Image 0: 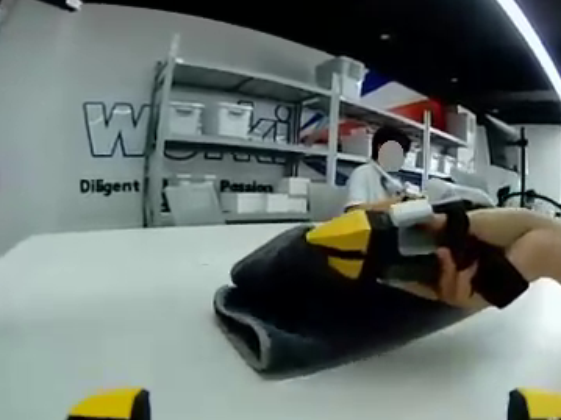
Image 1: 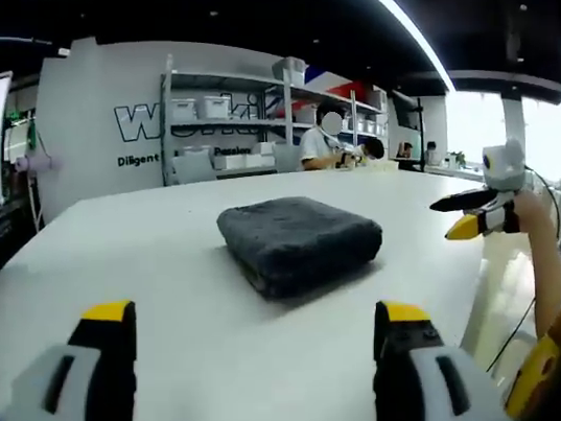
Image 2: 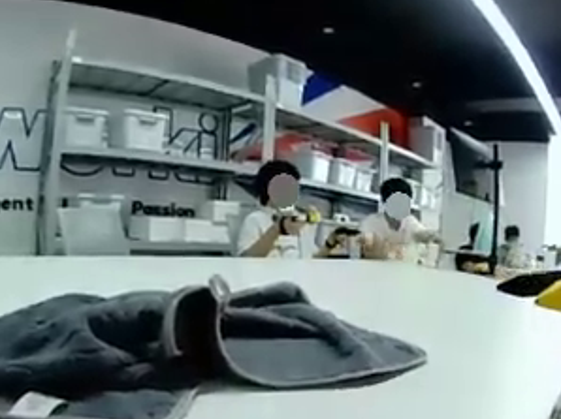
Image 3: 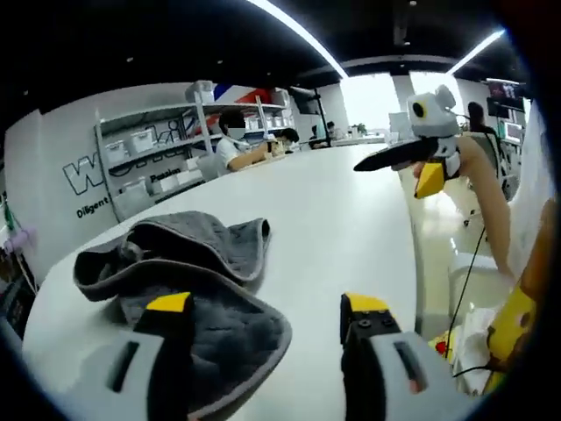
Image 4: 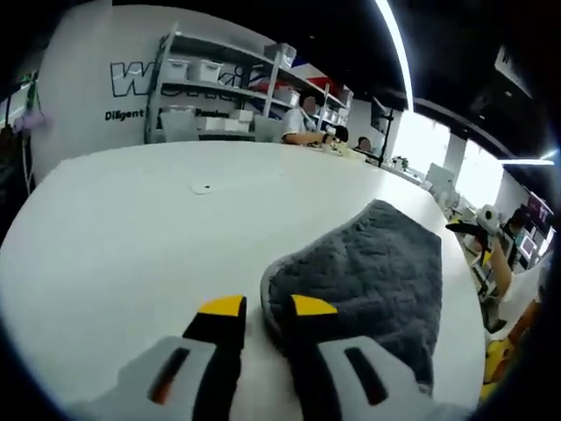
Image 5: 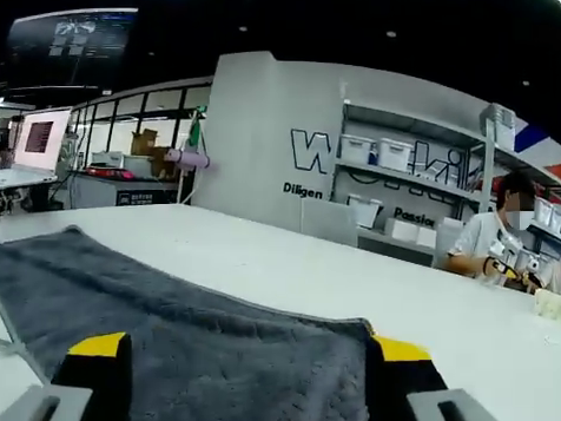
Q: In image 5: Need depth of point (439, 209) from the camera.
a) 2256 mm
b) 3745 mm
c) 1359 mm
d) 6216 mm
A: a
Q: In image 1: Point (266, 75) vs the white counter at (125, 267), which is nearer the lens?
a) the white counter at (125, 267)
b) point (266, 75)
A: a
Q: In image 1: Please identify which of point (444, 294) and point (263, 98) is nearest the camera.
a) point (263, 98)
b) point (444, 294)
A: b
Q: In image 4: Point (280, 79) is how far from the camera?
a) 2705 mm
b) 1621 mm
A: a
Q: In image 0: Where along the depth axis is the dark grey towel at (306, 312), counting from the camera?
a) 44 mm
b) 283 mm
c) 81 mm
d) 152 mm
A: b
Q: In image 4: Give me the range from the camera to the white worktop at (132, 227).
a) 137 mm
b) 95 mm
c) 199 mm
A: c
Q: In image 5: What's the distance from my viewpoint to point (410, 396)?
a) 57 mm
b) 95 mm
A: a
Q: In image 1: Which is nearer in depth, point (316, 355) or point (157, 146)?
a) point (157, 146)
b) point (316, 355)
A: b
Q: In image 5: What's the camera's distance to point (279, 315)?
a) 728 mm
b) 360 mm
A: b
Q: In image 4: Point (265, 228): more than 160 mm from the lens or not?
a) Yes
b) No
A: a
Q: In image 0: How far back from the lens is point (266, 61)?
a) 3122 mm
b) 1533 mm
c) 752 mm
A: a
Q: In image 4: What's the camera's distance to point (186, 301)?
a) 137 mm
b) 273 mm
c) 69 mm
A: a
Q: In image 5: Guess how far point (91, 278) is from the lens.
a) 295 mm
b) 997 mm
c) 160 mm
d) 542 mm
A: a
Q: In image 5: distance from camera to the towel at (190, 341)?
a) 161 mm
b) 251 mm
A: b
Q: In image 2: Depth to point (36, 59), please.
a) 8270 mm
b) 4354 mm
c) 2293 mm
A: c
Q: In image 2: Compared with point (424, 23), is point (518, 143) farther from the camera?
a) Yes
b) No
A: a
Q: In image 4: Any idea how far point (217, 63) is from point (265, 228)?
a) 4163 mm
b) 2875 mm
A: b
